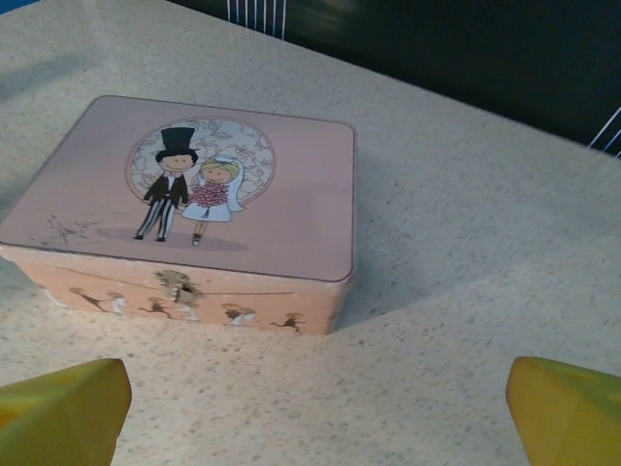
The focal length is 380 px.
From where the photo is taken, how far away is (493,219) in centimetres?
41.6

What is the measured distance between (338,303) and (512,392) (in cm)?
17.9

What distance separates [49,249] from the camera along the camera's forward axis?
0.243m

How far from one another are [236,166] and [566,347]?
0.323 meters

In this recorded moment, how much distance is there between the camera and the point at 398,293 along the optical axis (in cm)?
34.7

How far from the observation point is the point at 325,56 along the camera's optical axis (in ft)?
1.980

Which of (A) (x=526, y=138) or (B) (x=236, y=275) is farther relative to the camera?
(A) (x=526, y=138)

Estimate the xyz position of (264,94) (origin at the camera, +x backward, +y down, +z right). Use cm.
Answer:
(-52.2, -19.6, -6.5)

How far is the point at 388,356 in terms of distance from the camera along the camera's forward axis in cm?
30.9

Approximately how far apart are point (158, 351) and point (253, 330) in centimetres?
7.5

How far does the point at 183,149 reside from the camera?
0.313 metres

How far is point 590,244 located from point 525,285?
0.111m

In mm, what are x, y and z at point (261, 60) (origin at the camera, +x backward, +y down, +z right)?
(-578, -270, -77)

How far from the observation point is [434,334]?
0.325 meters

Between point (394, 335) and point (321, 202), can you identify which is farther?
point (394, 335)

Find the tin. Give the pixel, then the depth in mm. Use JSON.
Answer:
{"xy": [243, 194], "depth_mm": 288}

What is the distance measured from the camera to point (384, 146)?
1.564 feet

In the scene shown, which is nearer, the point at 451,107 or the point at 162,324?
the point at 162,324
